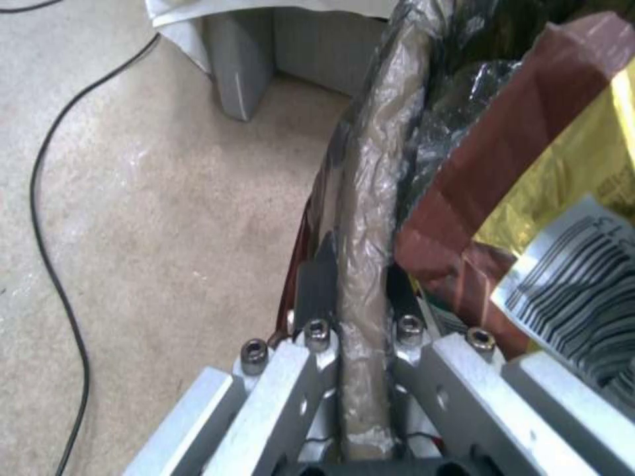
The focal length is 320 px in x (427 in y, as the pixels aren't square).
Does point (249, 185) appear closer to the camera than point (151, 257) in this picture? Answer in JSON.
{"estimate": false}
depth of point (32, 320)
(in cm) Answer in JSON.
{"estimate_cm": 41.5}
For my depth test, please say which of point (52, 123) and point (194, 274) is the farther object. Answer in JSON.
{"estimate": "point (52, 123)"}
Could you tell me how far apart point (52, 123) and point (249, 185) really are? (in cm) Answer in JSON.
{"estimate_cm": 38.2}
